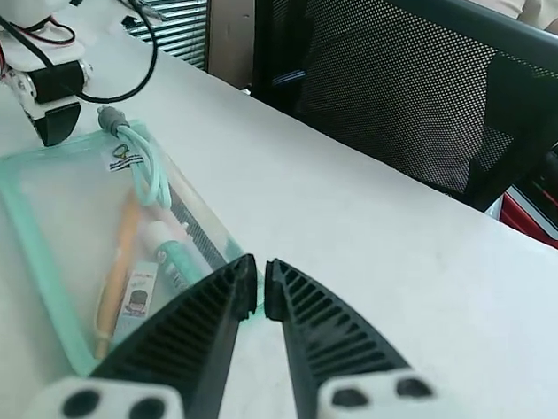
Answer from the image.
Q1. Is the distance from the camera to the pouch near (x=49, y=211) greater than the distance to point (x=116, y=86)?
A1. no

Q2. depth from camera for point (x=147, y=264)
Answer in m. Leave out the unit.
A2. 0.293

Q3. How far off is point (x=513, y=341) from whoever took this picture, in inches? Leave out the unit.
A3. 12.9

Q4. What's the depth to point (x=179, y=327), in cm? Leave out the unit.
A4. 9.9

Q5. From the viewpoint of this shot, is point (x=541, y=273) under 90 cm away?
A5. yes

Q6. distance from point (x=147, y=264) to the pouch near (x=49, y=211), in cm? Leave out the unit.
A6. 8.9

